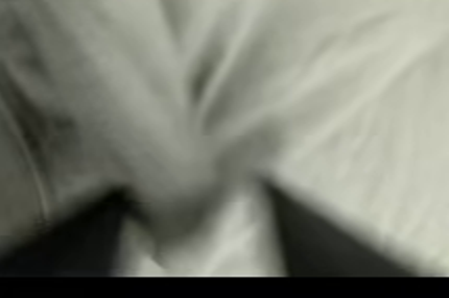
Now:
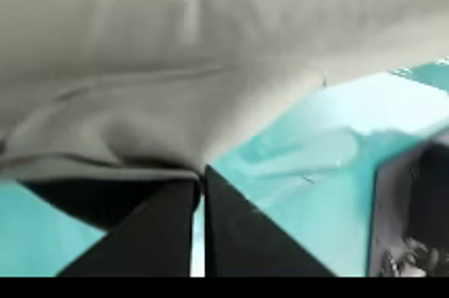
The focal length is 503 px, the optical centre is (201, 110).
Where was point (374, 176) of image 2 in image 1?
out of view
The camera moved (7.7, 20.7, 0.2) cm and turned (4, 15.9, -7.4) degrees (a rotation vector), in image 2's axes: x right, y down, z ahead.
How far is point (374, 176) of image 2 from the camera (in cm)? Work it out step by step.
Match in image 1: out of view, so can't triangulate
Depth ≈ 59.8 cm
